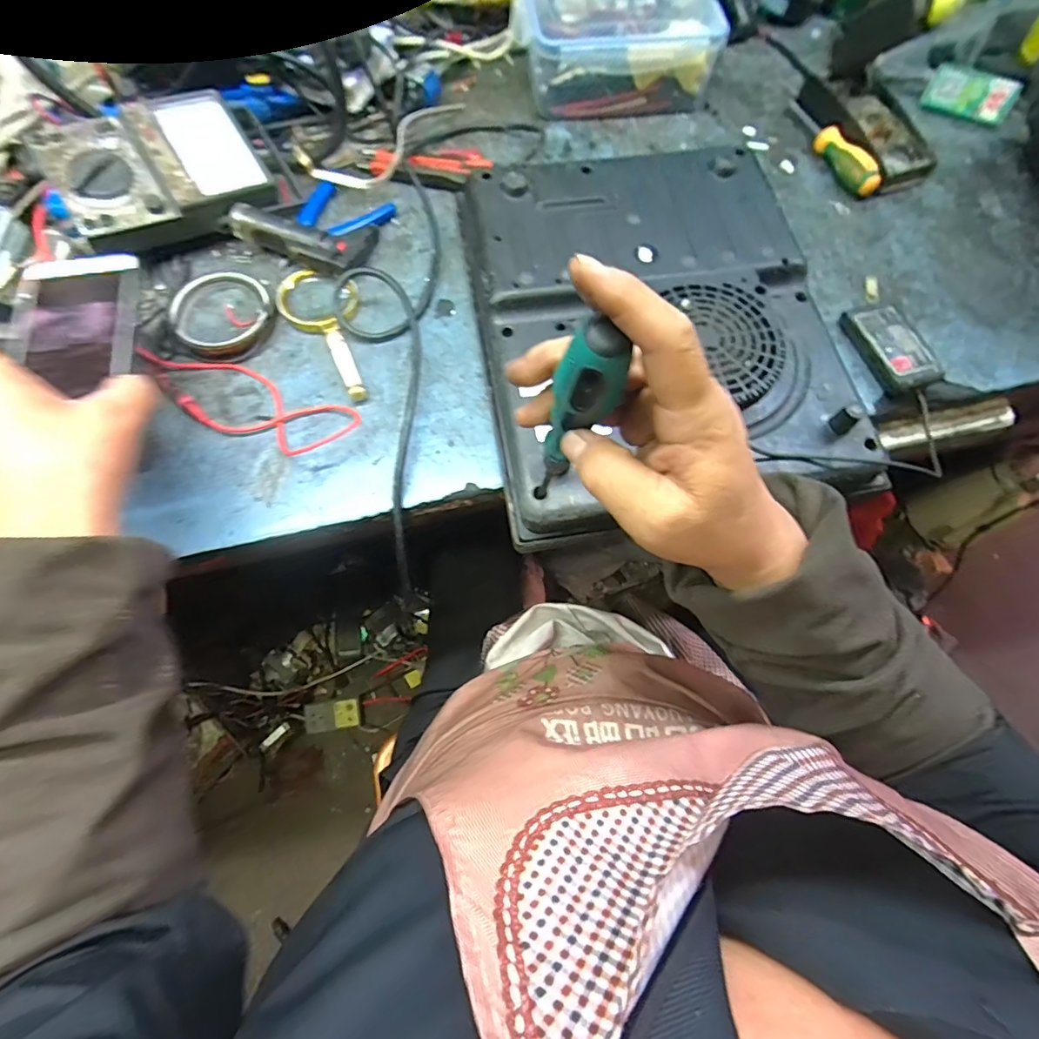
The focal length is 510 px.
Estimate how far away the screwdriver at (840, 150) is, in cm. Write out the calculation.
Edges: (793, 99), (875, 193)
Actual size parallel to the image plane ~ 13.7 cm
Apparent size = sqrt((875 - 793)**2 + (193 - 99)**2) = 125 px
Distance from the camera = focal length * actual size / apparent size = 510 * 13.7 / 125 = 55.9 cm
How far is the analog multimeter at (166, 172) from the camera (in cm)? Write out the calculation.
Edges: (63, 202), (253, 147)
Actual size parallel to the image plane ~ 18.1 cm
Apparent size = sqrt((253 - 63)**2 + (202 - 147)**2) = 198 px
Distance from the camera = focal length * actual size / apparent size = 510 * 18.1 / 198 = 46.6 cm
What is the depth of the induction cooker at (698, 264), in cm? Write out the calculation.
Edges: (549, 162), (611, 527)
Actual size parallel to the image plane ~ 31.0 cm
Apparent size = sqrt((611 - 549)**2 + (527 - 162)**2) = 370 px
Distance from the camera = focal length * actual size / apparent size = 510 * 31.0 / 370 = 42.7 cm
